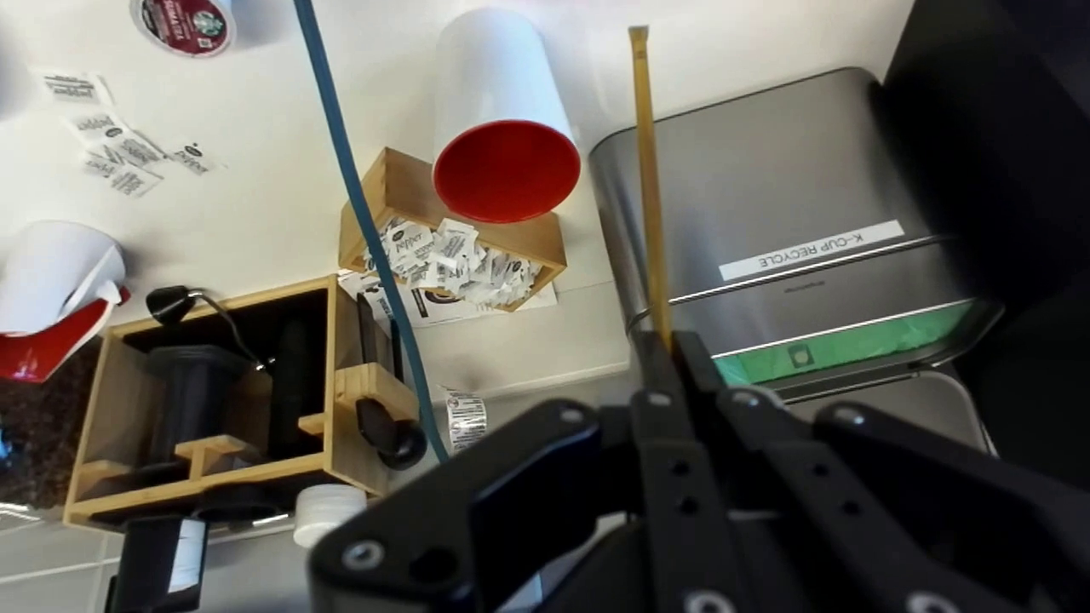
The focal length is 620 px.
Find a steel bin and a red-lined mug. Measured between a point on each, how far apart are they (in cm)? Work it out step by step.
Steel bin: at (749, 179), depth: about 46.0 cm
Red-lined mug: at (495, 88), depth: about 35.7 cm
Difference in the image plane: about 18.1 cm
Depth difference = 46.0 - 35.7 = 10.3 cm
Total distance = sqrt(difference in the image plane^2 + depth difference^2) = sqrt(18.1^2 + 10.3^2) = 20.8 cm
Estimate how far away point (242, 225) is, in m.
0.55
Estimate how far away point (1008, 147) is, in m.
0.38
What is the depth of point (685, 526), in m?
0.08
